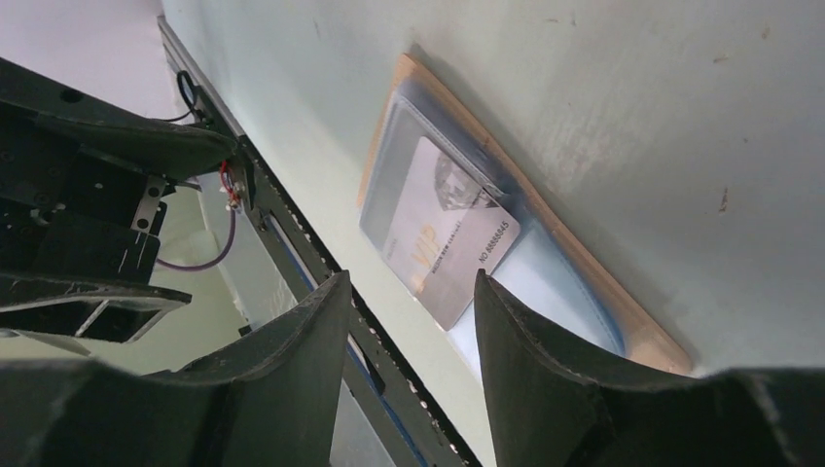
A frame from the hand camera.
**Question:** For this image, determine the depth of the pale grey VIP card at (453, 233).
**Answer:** 6.8 in

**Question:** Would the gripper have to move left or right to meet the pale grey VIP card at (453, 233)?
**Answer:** right

